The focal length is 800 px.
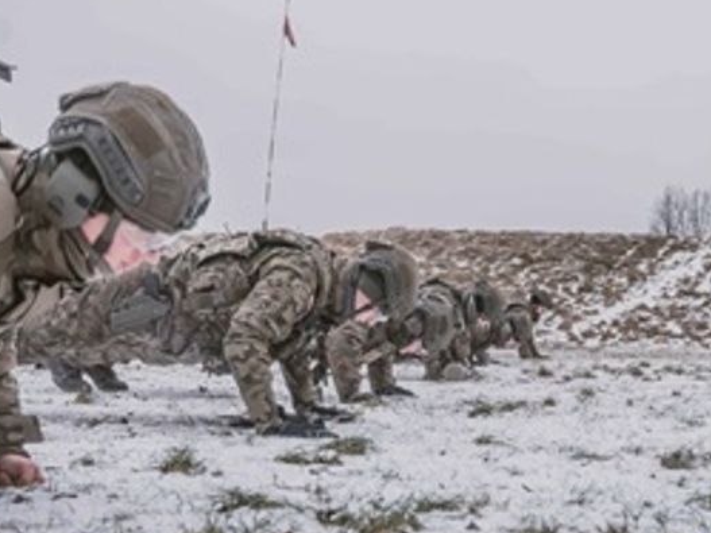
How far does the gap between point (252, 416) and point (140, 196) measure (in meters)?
3.16

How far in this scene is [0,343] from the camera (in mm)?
4439

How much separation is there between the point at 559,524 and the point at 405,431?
3.30 m

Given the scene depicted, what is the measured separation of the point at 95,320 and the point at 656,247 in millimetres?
27582

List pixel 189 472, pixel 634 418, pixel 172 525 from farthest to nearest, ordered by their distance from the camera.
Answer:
pixel 634 418 > pixel 189 472 > pixel 172 525

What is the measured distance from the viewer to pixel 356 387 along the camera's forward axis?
31.0 feet

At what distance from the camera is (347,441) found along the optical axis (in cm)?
563

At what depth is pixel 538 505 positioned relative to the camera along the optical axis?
3.75 m

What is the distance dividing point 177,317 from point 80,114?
5058 mm

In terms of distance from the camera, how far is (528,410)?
809cm

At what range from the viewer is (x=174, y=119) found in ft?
12.8

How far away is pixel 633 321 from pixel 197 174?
23.4 metres

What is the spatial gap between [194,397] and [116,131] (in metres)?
6.35

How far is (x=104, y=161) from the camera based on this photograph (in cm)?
359

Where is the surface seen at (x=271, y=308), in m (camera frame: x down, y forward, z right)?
(0.34, 6.56, -0.64)

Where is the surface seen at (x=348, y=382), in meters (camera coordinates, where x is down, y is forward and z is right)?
(1.34, 9.30, -0.05)

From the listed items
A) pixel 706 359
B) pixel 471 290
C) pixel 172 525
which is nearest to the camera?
pixel 172 525

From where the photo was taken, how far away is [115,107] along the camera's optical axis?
148 inches

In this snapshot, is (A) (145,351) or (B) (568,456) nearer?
(B) (568,456)

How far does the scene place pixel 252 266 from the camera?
7.60 meters

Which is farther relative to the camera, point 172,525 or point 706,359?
point 706,359

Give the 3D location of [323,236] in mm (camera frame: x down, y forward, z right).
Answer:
(-1315, 36200, -1313)

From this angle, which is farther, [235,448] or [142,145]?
[235,448]
